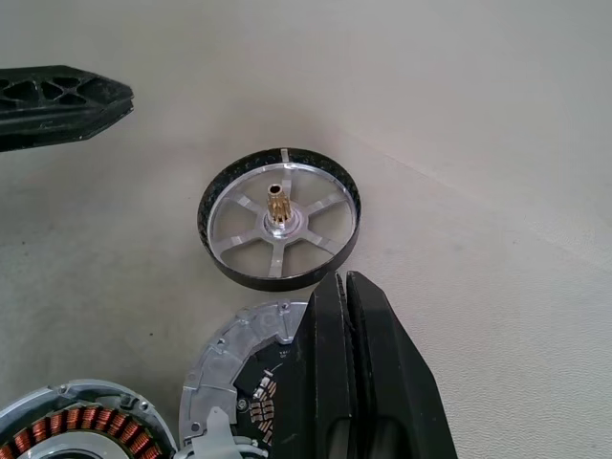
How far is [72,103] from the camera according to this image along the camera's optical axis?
160 millimetres

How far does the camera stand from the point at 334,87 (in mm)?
282

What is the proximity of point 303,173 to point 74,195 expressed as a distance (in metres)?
0.146

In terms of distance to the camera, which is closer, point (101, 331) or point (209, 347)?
point (209, 347)

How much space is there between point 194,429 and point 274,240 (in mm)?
102

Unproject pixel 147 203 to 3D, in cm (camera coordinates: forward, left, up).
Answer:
(22.8, 9.4, 1.4)

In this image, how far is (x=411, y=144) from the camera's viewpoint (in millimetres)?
241

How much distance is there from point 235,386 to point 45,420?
0.241ft

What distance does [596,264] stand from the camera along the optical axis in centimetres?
18.0

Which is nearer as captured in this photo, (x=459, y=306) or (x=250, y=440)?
(x=250, y=440)

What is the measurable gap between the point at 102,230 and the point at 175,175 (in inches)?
2.17

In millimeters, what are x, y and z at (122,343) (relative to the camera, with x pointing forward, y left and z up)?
(177, 85, -56)

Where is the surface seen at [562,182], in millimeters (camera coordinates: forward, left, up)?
(212, -148, 25)

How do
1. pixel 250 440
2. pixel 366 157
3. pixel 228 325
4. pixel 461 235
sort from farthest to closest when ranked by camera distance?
pixel 366 157 → pixel 461 235 → pixel 228 325 → pixel 250 440

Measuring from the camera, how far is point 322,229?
20.9 cm

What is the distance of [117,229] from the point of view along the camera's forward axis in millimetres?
218

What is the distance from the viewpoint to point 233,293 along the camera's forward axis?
19.0cm

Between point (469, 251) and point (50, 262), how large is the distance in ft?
0.743

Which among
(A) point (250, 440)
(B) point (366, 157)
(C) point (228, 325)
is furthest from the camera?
(B) point (366, 157)

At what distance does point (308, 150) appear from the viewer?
0.735ft

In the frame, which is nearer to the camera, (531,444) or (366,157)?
(531,444)

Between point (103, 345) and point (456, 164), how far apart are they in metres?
0.216

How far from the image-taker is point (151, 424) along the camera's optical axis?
0.139m
